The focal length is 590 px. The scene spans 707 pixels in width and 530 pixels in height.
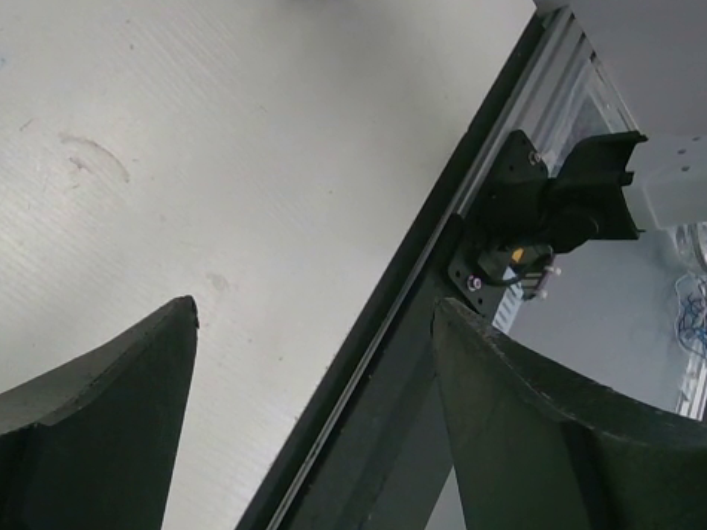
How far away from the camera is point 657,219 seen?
18.03 inches

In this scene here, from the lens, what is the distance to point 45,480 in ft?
0.222

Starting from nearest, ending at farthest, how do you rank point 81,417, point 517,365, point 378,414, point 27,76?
point 81,417
point 517,365
point 27,76
point 378,414

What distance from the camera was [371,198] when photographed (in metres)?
0.489

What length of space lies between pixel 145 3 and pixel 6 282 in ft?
0.641

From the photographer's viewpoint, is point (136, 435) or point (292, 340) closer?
point (136, 435)

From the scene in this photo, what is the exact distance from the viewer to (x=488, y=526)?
0.347ft

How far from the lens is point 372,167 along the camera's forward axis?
1.607ft

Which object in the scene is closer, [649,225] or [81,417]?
[81,417]

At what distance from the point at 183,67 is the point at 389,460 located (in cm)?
34.1

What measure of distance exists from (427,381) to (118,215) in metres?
0.299

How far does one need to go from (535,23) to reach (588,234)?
1.071ft

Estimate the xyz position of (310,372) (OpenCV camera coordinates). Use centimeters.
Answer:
(-3.3, 8.1, 44.1)

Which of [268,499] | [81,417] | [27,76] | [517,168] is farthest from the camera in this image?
[517,168]

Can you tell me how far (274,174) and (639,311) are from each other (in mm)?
575

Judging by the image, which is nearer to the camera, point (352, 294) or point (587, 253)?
point (352, 294)

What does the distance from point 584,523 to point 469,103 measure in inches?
21.64

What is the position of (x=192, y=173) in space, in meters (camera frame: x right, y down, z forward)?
(-0.108, -0.061, 0.383)

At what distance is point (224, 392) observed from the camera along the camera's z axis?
1.292ft

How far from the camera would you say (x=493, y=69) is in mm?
605

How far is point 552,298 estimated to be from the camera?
65.5 cm

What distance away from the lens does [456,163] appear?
0.565 metres

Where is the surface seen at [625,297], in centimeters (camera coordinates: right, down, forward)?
(34.6, 4.0, 76.3)
